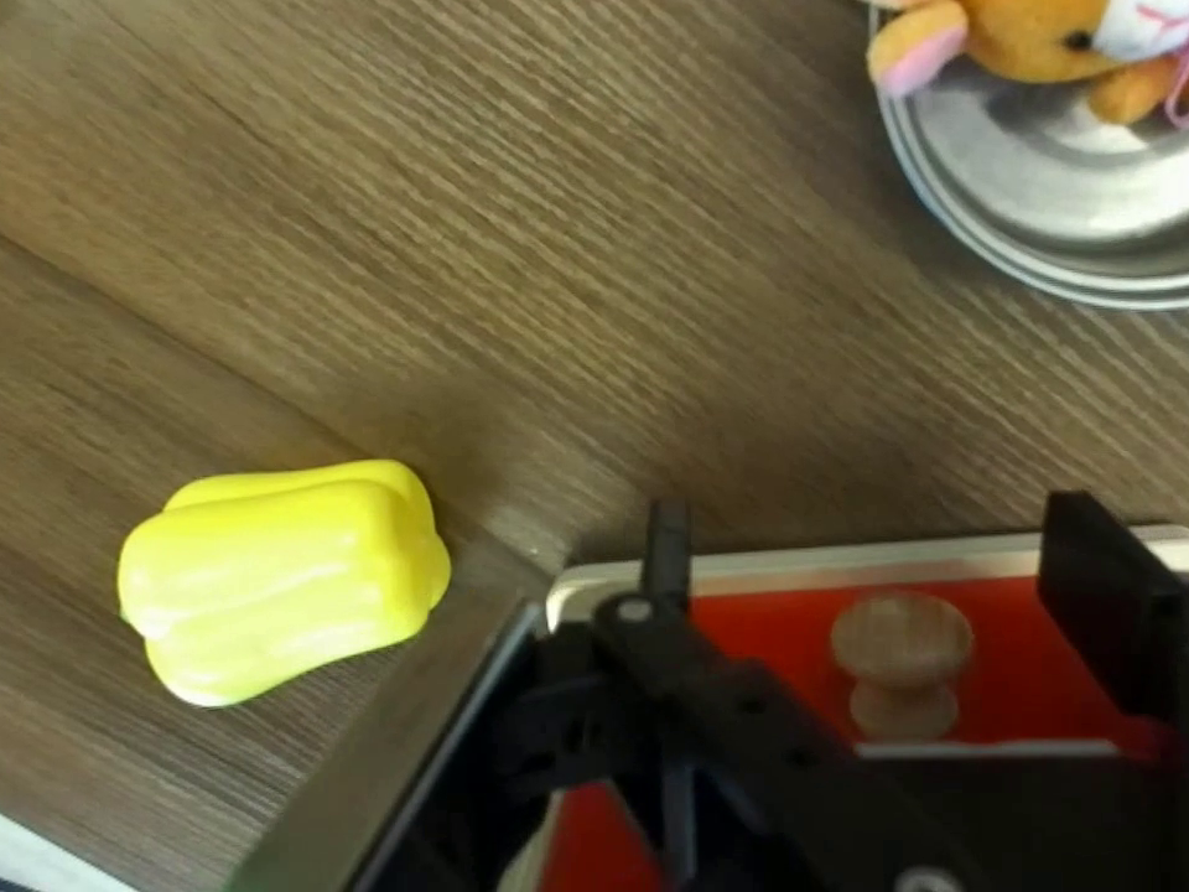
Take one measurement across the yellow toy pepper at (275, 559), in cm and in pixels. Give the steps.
Actual size ≈ 4.7 cm
Opposite edges: (243, 475), (317, 668)
Size in pixels = √((317 - 243)² + (668 - 475)²) = 207 px
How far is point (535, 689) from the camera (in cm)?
11.2
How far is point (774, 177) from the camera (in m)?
0.191
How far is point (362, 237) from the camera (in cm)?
20.2
